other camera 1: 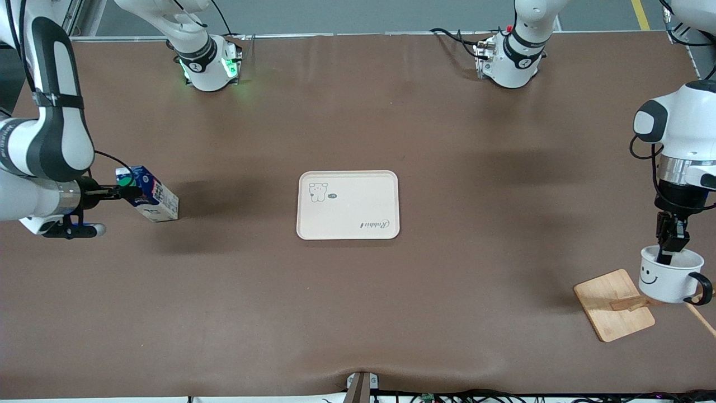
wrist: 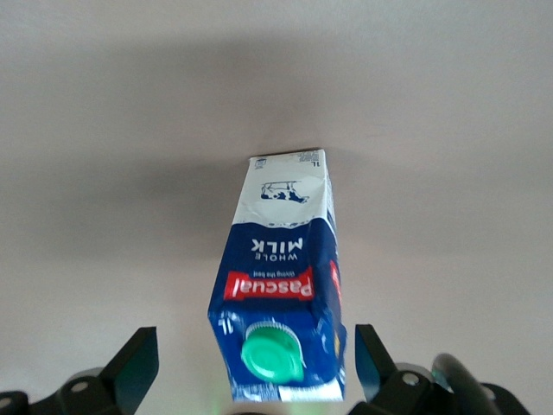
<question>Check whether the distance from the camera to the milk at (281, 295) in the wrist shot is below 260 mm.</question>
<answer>Yep.</answer>
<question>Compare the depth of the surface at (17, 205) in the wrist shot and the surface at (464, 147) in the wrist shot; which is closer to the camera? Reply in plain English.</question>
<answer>Of the surface at (464, 147) in the wrist shot and the surface at (17, 205) in the wrist shot, the one nearer the lens is the surface at (464, 147) in the wrist shot.</answer>
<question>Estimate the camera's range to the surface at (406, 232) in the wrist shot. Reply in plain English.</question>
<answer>From the look of it, the surface at (406, 232) in the wrist shot is 368 mm from the camera.</answer>
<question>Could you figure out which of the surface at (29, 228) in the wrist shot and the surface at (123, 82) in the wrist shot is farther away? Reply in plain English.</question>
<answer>Of the surface at (29, 228) in the wrist shot and the surface at (123, 82) in the wrist shot, the one sitting further away is the surface at (29, 228) in the wrist shot.</answer>
